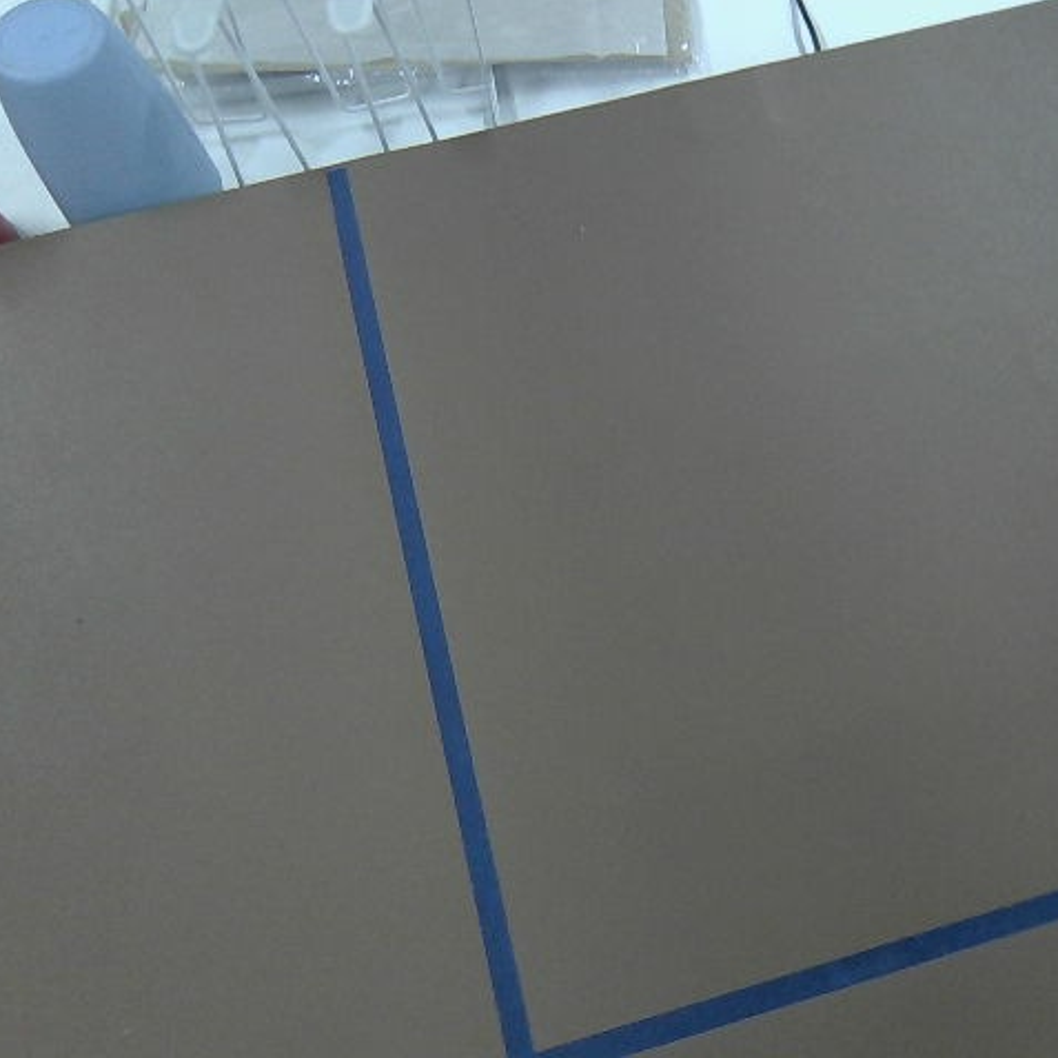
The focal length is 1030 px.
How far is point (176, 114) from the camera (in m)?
0.495
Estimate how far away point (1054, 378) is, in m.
0.459
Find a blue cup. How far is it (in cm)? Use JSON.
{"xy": [112, 147], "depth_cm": 47.3}
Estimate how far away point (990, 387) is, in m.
0.457
